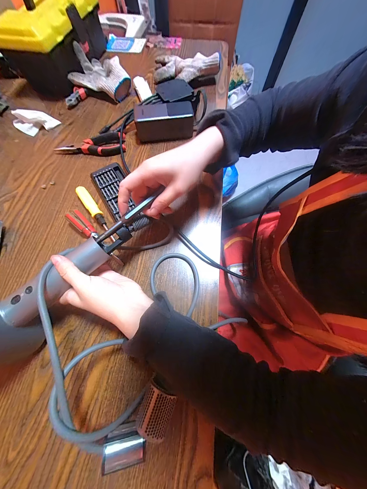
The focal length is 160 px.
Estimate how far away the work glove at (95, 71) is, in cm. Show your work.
Edge pixels: (69, 73), (128, 94)
Actual span parallel to the image plane: about 16.8 cm
Span in the image = sqrt((128 - 69)^2 + (94 - 73)^2) = 63 px
Depth = focal length * actual span / span in the image = 160 * 16.8 / 63 = 42.7 cm
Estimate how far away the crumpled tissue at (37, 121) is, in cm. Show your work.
Edge pixels: (12, 121), (59, 125)
Actual span parallel to the image plane: about 11.8 cm
Span in the image = sqrt((59 - 12)^2 + (125 - 121)^2) = 47 px
Depth = focal length * actual span / span in the image = 160 * 11.8 / 47 = 40.2 cm
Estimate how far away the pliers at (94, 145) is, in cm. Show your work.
Edge pixels: (54, 151), (125, 139)
Actual span parallel to the image plane: about 16.8 cm
Span in the image = sqrt((125 - 54)^2 + (151 - 139)^2) = 72 px
Depth = focal length * actual span / span in the image = 160 * 16.8 / 72 = 37.3 cm
